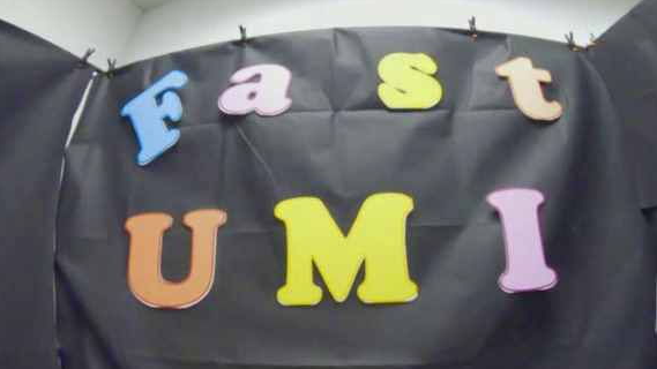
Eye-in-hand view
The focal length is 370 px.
From the lens, the spot at (308, 8) is about 1.296 m away.
The camera sees the spot at (360, 298) at a depth of 0.867 m.
In this image, the depth of the spot at (318, 34) is roughly 1.196 m.
Depth comparison of the spot at (144, 353) and the spot at (517, 20): the farther is the spot at (517, 20).
The real-world distance between the spot at (517, 20) and the spot at (144, 353) is approximately 1.821 m.
Looking through the camera, the spot at (239, 231) is about 0.983 m away.
